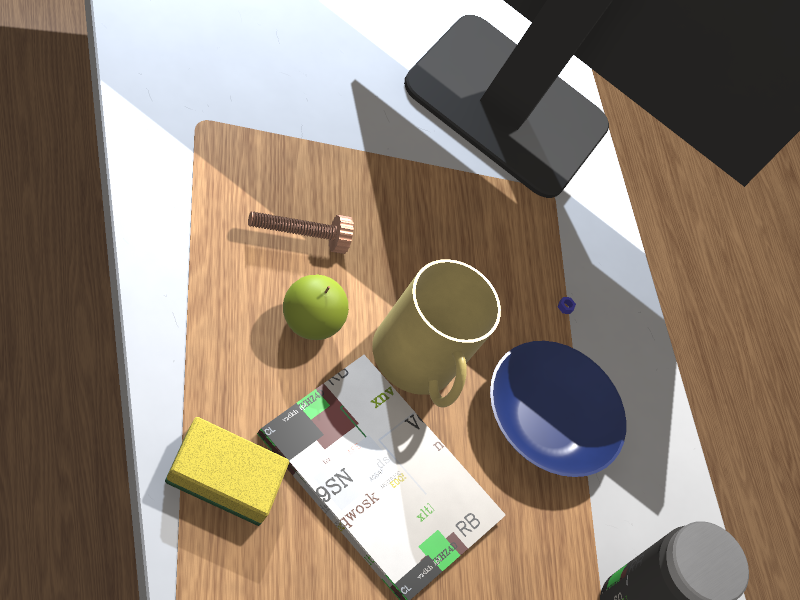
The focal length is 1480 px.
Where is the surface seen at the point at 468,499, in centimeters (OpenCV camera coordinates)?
(6.5, 19.0, 140.9)

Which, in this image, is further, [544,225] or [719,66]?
[544,225]

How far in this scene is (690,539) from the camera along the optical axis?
4.331 feet

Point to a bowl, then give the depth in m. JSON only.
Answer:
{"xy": [558, 408], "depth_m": 1.512}

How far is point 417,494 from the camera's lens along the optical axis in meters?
1.391

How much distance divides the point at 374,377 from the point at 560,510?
8.89 inches

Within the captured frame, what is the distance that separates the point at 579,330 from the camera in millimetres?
1581

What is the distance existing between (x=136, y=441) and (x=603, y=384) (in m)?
0.488

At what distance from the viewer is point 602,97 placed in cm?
276.7

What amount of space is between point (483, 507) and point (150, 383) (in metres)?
0.336

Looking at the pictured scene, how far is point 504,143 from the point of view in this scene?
166.4 centimetres

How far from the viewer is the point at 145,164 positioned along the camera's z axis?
58.35 inches

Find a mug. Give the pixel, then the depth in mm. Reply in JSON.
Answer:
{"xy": [425, 348], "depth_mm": 1395}

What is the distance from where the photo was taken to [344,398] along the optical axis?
1.415 m

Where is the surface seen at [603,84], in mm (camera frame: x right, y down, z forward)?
(384, -406, 2787)

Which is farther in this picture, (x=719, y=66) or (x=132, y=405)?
(x=719, y=66)

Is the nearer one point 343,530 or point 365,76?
point 343,530

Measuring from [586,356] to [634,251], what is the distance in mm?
197

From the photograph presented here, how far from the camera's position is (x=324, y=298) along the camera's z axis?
4.615ft
